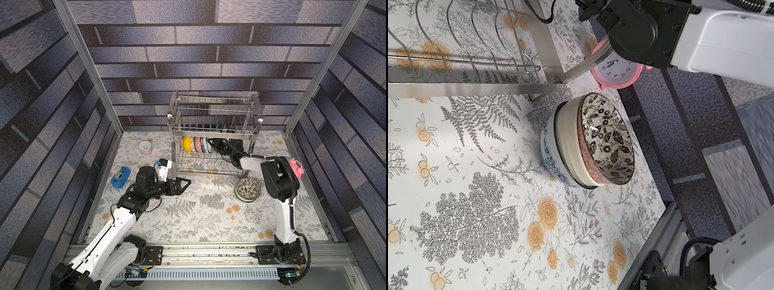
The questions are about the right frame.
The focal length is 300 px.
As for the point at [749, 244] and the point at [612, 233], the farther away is the point at [612, 233].
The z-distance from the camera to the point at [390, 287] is 0.222 m.
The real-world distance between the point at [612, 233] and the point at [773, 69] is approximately 0.331 m.
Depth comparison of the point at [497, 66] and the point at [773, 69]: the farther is the point at [497, 66].
